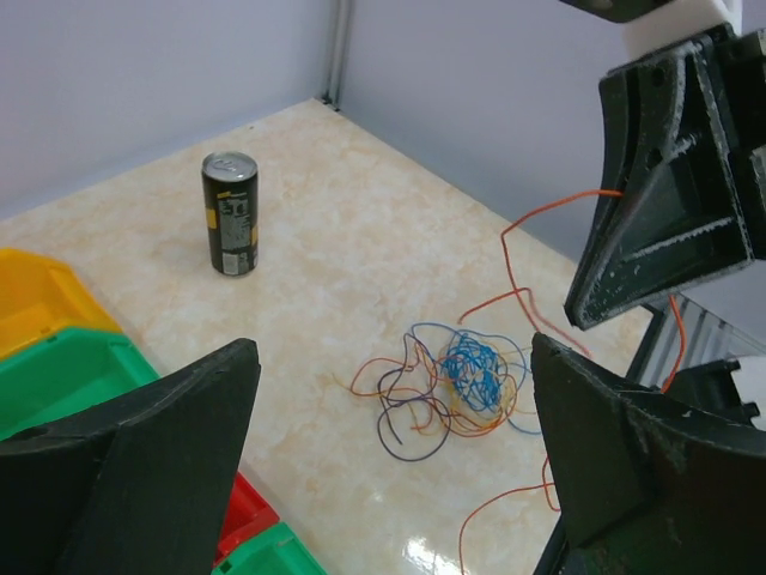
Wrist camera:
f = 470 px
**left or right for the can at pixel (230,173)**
Left.

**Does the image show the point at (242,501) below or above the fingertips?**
Below.

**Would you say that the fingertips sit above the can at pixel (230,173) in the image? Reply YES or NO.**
NO.

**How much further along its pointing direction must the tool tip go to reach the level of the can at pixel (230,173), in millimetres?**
Roughly 315 millimetres.

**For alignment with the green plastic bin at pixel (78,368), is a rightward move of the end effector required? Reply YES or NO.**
NO.

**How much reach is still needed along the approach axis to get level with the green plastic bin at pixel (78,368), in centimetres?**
Roughly 13.6 centimetres.

